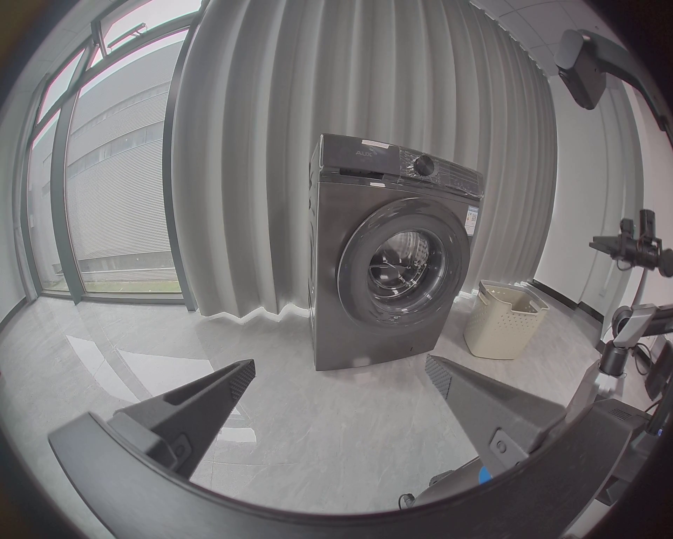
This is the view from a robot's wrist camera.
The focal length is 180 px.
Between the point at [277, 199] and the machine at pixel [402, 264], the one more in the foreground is the machine at pixel [402, 264].
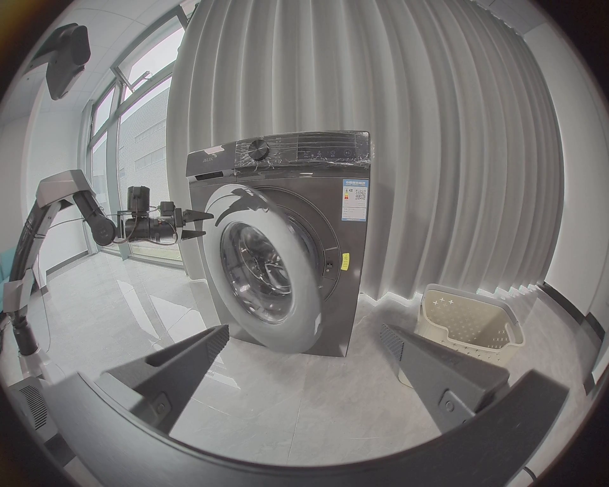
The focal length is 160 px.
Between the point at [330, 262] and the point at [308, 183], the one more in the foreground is the point at [308, 183].
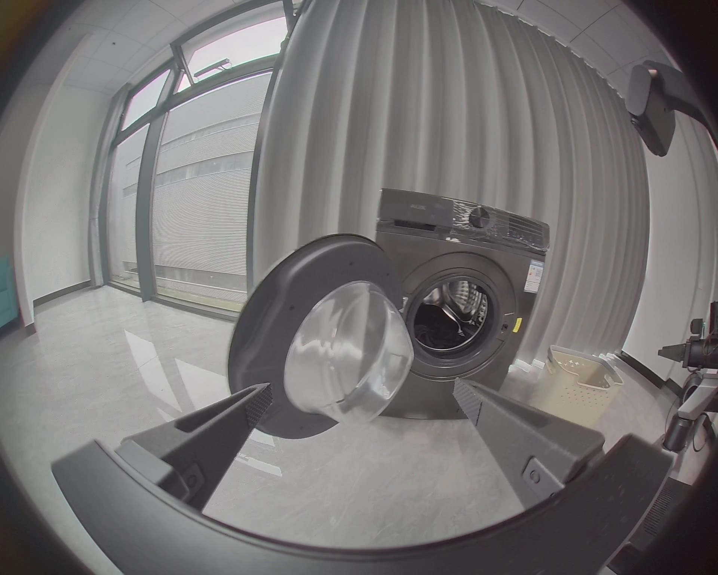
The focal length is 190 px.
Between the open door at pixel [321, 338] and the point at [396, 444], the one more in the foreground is the open door at pixel [321, 338].
